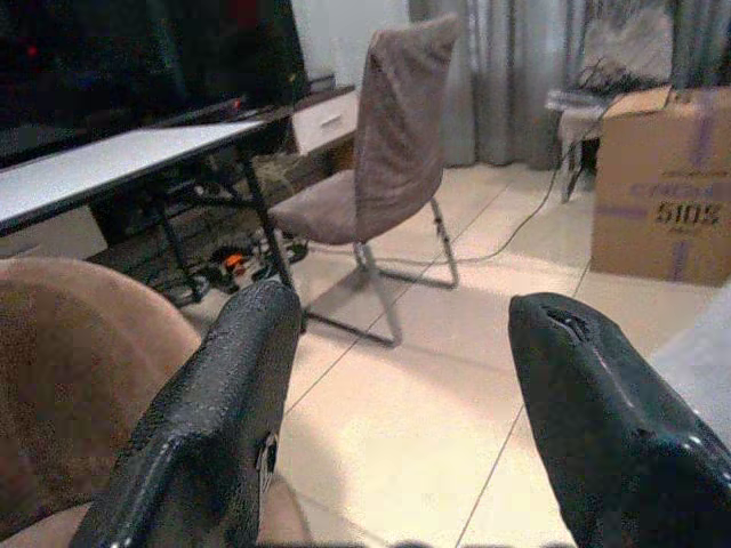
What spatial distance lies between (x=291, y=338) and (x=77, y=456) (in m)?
0.646

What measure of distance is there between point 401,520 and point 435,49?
3.411 ft

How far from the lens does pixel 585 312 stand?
0.081 metres

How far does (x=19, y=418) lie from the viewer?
591 millimetres

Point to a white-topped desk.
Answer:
(126, 167)

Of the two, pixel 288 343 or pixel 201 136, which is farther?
pixel 201 136

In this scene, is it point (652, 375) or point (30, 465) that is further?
point (30, 465)

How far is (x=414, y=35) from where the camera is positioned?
40.45 inches

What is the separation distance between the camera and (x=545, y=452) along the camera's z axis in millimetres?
89

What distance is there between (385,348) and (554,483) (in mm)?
1314

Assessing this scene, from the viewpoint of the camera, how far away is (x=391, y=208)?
123.2 centimetres

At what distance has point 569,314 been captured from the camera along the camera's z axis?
80 millimetres

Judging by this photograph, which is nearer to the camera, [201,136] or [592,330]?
[592,330]

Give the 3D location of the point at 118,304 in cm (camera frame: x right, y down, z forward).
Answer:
(-32.1, 3.9, 59.5)

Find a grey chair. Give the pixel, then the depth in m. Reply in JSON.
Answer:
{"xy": [384, 183], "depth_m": 1.176}

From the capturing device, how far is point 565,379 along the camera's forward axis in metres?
0.076

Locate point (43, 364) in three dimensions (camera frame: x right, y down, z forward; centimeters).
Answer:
(-40.1, 11.3, 57.4)

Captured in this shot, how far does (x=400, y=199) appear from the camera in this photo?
123.8cm

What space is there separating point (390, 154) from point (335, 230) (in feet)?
0.845
